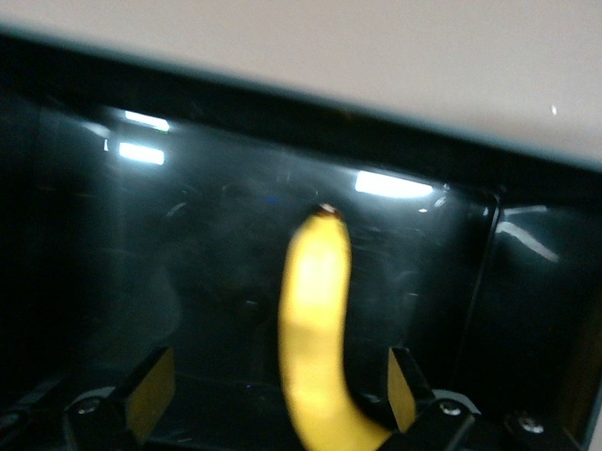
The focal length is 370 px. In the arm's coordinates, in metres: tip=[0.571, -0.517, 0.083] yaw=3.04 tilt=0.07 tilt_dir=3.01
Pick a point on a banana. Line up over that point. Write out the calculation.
Banana: pixel (314, 330)
Going straight down, the gripper lands at: (280, 326)
Error right in the picture ≈ 0.020 m
Error up in the picture ≈ 0.000 m
Picture right, in the arm's axes = (cos(yaw), sin(yaw)) = (cos(3.04), sin(3.04)) = (-0.995, 0.101)
Picture up, in the arm's axes = (-sin(yaw), cos(yaw)) = (-0.101, -0.995)
Move = error right × picture right + error up × picture up = 0.020 × (-0.995, 0.101) + 0.000 × (-0.101, -0.995) = (-0.020, 0.002) m
Goal = tip + move = (0.571, -0.517) + (-0.020, 0.002) = (0.551, -0.515) m
Length of the move = √((-0.020)² + 0.002²) = 0.02010 m
Lined up already (within 0.02 m)? 0.02010 ≥ 0.02, so no
